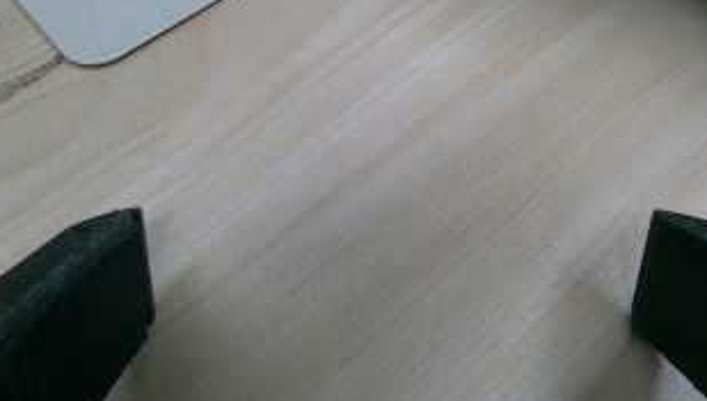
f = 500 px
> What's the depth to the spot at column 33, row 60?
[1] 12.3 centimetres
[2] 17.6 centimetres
[1]
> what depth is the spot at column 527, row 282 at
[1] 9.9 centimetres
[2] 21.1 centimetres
[1]
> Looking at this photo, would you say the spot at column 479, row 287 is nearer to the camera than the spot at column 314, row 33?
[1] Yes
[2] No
[1]
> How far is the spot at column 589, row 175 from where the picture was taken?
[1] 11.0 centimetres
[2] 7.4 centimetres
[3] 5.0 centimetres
[1]
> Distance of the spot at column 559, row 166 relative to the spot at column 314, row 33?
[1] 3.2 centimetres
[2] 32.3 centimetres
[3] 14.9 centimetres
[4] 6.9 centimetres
[4]
